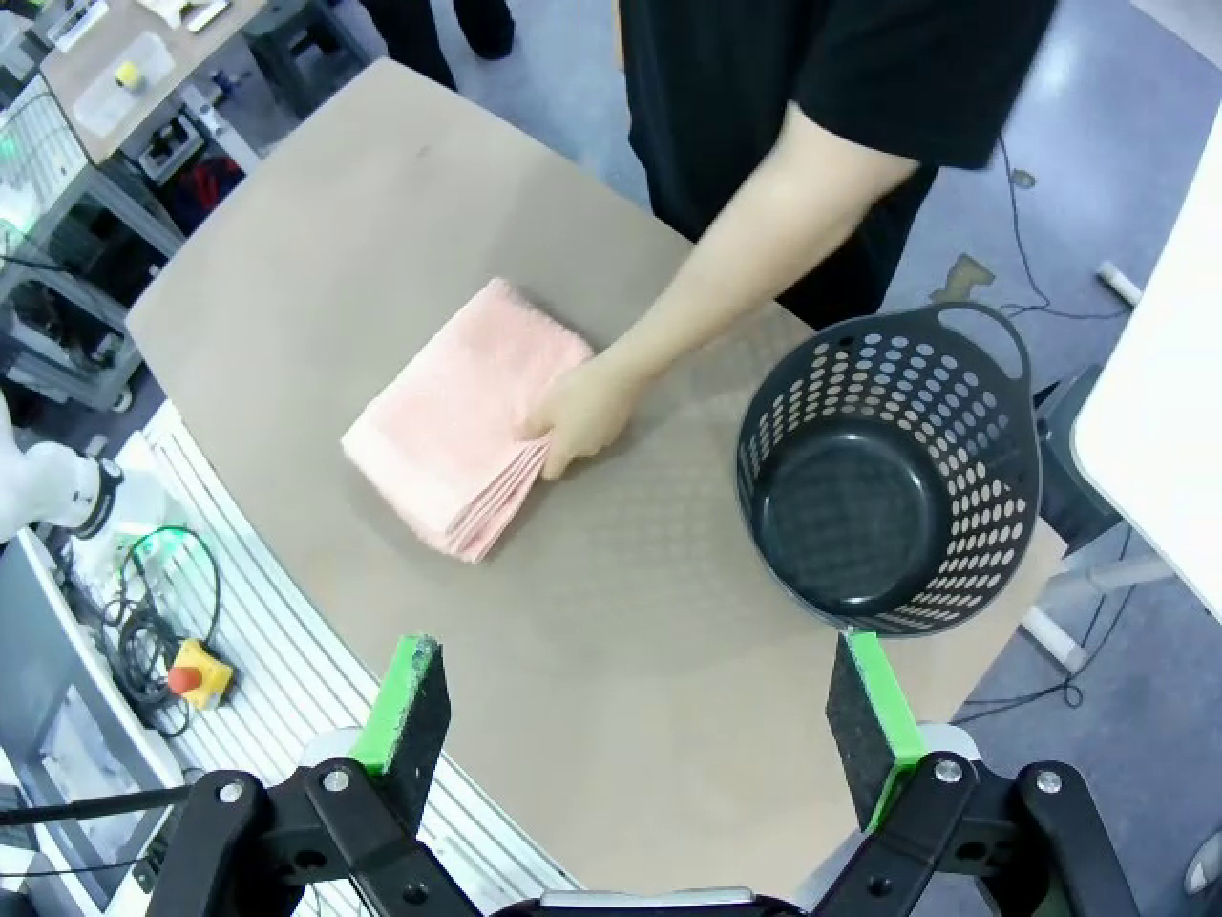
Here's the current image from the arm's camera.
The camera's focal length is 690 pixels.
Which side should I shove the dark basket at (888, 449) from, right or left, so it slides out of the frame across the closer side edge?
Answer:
left
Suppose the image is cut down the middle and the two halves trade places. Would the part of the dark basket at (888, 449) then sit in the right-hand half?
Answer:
no
